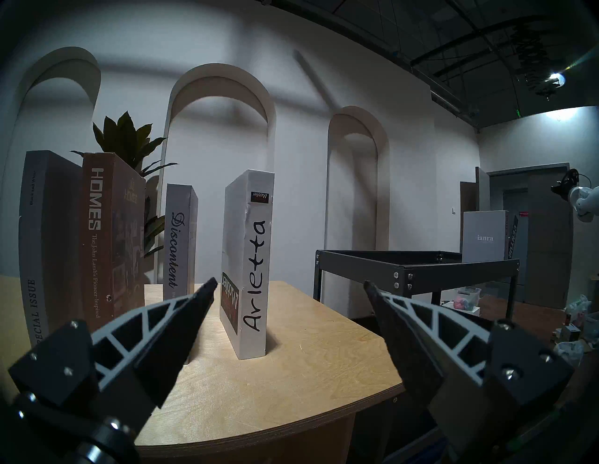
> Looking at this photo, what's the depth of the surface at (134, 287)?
1.1 ft
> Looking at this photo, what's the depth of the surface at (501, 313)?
8.3 ft
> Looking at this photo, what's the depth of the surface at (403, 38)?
11.7 ft
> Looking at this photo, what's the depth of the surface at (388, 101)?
7.6 ft
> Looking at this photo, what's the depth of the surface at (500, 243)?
2.2 ft
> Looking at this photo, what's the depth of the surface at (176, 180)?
5.4 ft
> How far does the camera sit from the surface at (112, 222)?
0.8 ft
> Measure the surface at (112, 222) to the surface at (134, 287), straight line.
0.5 ft
